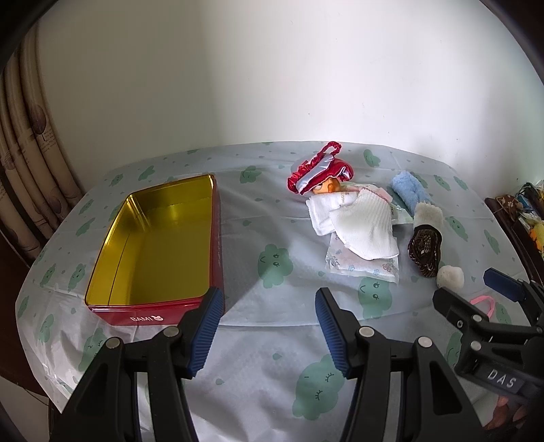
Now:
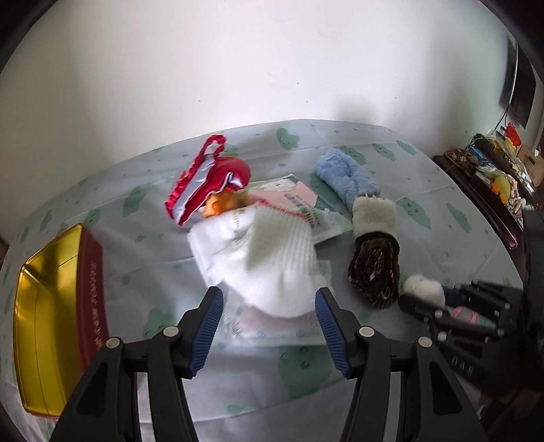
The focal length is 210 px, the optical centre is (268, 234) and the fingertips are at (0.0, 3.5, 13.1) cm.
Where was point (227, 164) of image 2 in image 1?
[341, 162]
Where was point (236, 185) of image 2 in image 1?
[345, 176]
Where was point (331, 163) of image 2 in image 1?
[403, 180]
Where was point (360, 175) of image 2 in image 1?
[422, 192]
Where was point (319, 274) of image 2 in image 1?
[393, 238]
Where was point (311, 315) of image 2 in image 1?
[385, 262]
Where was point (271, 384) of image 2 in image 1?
[352, 303]
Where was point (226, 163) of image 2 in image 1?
[340, 161]
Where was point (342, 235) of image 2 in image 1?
[406, 225]
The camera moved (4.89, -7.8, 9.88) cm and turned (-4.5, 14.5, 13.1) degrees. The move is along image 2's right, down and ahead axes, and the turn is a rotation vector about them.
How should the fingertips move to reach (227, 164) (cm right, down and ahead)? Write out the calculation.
Match in image 1: (341, 162)
Lens distortion: too large to triangulate
Depth ≈ 20.3 cm
Right of the camera ≈ -4.2 cm
Down from the camera ≈ -7.2 cm
From the fingertips = (right, down, depth) − fingertips = (-4.2, -7.2, 20.3) − (0.0, 3.5, 13.1) = (-4.2, -10.7, 7.2) cm
Would closing now pinch that exact spot? no
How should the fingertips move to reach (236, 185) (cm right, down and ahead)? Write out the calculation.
Match in image 1: (345, 176)
Lens distortion: too large to triangulate
Depth ≈ 20.7 cm
Right of the camera = (x − centre x) × depth ÷ focal length = (236 − 268) × 20.7 ÷ 210 = -3.2 cm
Down from the camera = (y − centre y) × depth ÷ focal length = (185 − 234) × 20.7 ÷ 210 = -4.8 cm
From the fingertips = (right, down, depth) − fingertips = (-3.2, -4.8, 20.7) − (0.0, 3.5, 13.1) = (-3.2, -8.3, 7.6) cm
Would closing now pinch that exact spot? no
